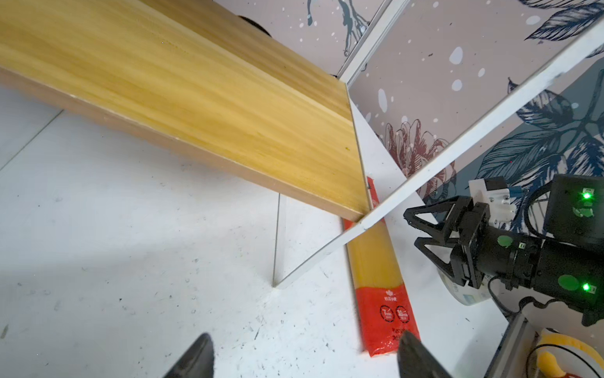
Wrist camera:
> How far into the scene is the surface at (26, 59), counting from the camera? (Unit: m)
0.133 meters
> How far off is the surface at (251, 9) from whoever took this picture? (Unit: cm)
57.1 centimeters
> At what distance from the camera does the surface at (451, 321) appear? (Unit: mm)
436 millimeters
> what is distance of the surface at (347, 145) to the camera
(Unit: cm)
25.3 centimeters
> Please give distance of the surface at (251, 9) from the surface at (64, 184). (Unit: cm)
48.9 centimeters
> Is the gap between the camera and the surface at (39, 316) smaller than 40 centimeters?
Yes
